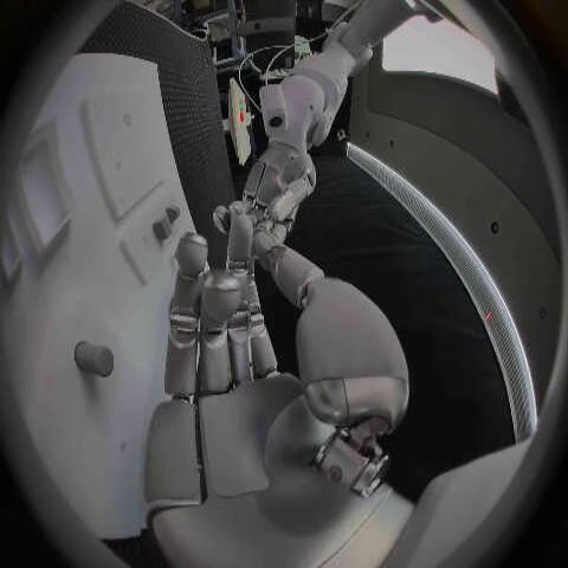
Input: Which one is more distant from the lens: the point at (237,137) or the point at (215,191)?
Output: point at (237,137)
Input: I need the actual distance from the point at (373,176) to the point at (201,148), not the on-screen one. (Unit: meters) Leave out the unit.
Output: 2.64
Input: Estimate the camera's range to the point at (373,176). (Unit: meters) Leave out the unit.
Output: 2.04
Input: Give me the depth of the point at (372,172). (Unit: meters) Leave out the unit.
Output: 2.04
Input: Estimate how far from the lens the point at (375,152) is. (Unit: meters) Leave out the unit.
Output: 1.82
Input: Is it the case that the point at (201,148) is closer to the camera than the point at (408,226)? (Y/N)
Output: Y
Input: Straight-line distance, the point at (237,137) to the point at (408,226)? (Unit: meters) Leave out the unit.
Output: 1.77
